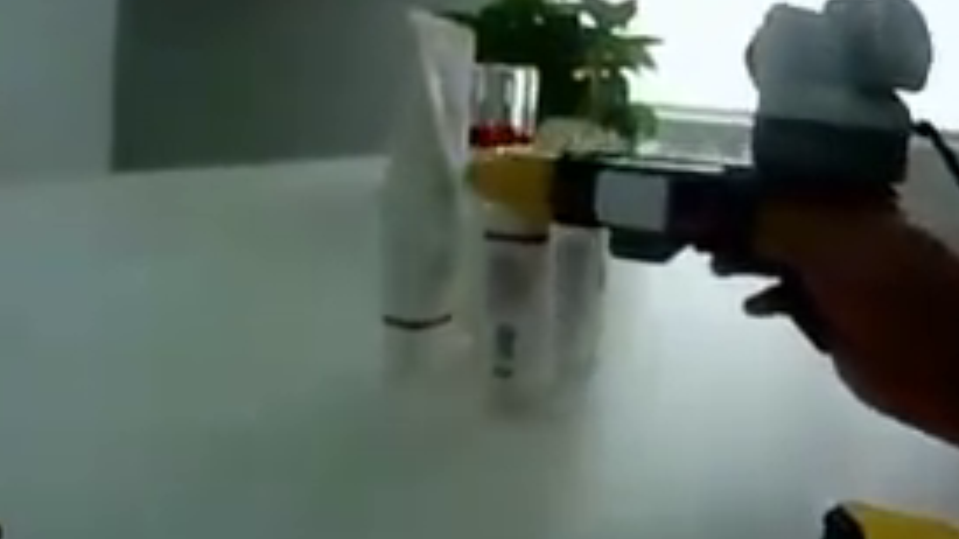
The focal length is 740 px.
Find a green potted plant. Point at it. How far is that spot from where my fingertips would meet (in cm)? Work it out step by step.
Where the fingertips would meet: pixel (387, 476), depth ~ 12.4 cm
Green potted plant: pixel (551, 26), depth ~ 100.2 cm
Ahead = object depth - fingertip depth = 100.2 - 12.4 = 87.8 cm
Right of the fingertips ~ 21.1 cm
Down from the fingertips ~ -27.9 cm
Distance = sqrt(ahead**2 + right**2 + down**2) = sqrt(87.8**2 + 21.1**2 + (-27.9)**2) = 94.5 cm
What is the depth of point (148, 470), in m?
0.260
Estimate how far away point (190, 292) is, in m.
0.514
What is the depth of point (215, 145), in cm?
339.9
